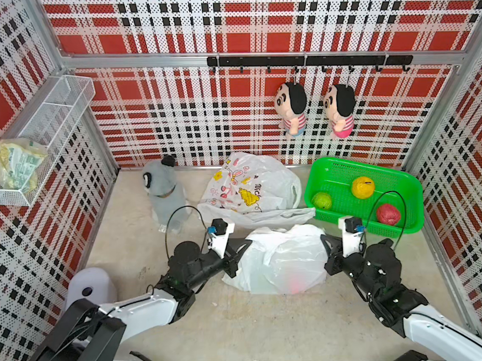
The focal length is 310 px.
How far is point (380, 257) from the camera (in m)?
0.62
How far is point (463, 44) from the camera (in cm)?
90.3
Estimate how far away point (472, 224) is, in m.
0.93
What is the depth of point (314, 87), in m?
1.02
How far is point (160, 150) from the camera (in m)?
1.22
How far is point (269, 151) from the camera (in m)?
1.25
